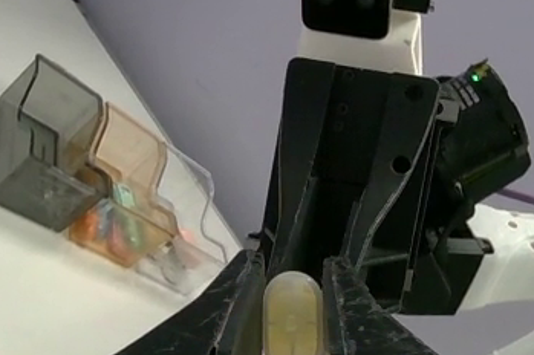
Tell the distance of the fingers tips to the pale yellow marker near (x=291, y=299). approximately 0.8 cm
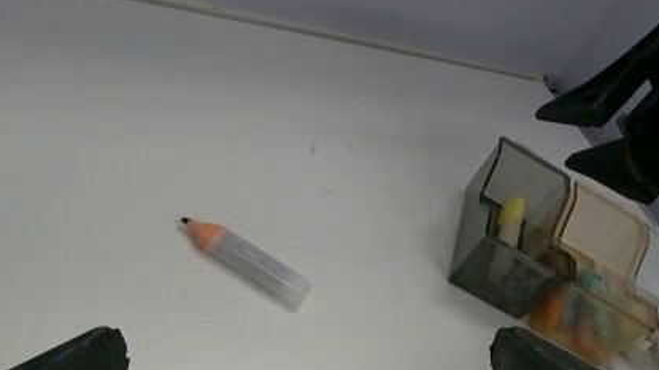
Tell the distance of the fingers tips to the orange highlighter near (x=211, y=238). approximately 29.1 cm
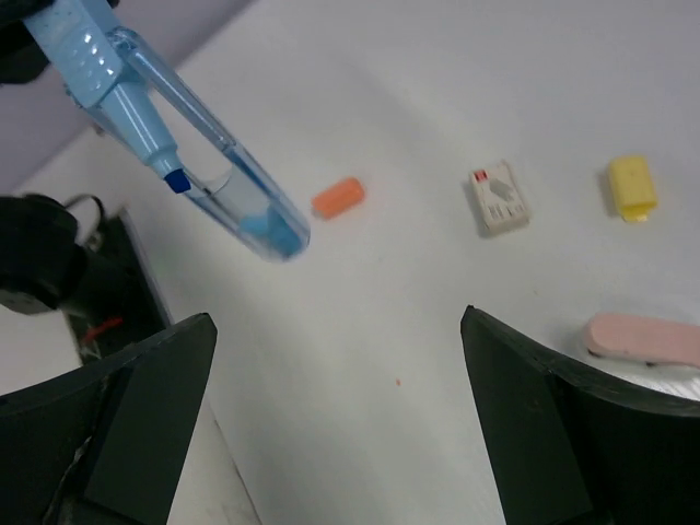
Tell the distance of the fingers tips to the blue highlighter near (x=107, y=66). approximately 9.9 cm
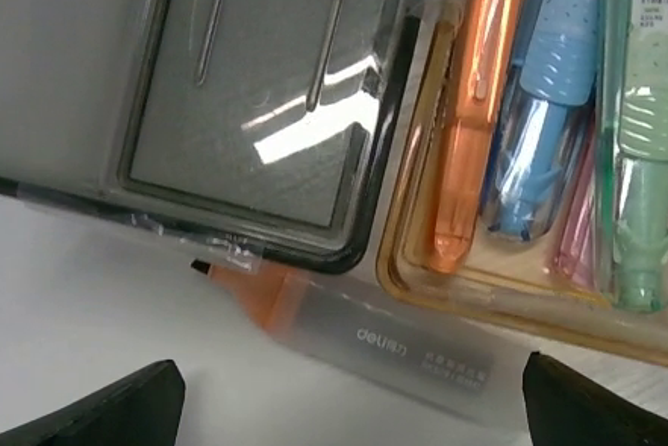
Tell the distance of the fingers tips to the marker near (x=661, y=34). approximately 11.1 cm
